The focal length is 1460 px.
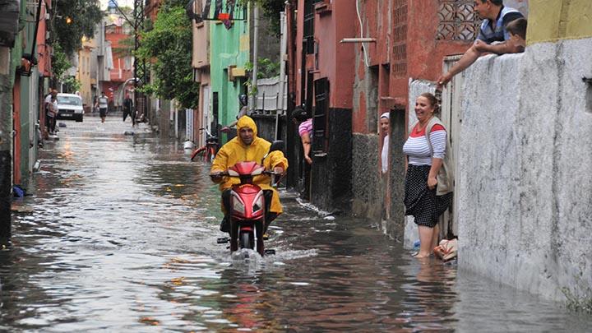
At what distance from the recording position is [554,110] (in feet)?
34.8

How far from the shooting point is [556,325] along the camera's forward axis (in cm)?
952

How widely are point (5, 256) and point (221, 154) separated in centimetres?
232

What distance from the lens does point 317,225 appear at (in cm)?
1870

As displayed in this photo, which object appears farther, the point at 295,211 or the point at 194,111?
the point at 194,111

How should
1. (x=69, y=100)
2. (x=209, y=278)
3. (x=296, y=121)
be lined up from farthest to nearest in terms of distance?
(x=69, y=100), (x=296, y=121), (x=209, y=278)

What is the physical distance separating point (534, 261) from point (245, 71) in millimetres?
26147

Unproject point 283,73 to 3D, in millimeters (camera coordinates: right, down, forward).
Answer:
(-251, -1833, 28828)

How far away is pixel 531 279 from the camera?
11086mm

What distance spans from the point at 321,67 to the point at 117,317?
13188 millimetres

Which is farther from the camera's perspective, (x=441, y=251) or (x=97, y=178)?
(x=97, y=178)

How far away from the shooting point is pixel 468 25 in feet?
49.9

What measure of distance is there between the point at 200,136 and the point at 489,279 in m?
37.1

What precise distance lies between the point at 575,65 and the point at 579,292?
5.18 ft

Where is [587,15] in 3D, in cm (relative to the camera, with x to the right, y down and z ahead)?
(201, -104, 1006)

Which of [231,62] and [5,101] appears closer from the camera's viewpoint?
[5,101]

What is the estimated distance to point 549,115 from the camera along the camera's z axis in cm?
1072

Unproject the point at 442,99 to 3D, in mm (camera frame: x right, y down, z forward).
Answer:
(1480, -671, 14734)

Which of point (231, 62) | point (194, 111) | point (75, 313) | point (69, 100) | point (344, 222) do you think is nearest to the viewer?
point (75, 313)

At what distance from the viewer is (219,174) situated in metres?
14.0

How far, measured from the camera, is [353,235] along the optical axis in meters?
17.3

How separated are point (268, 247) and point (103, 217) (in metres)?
4.50

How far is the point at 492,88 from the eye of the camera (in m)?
12.3
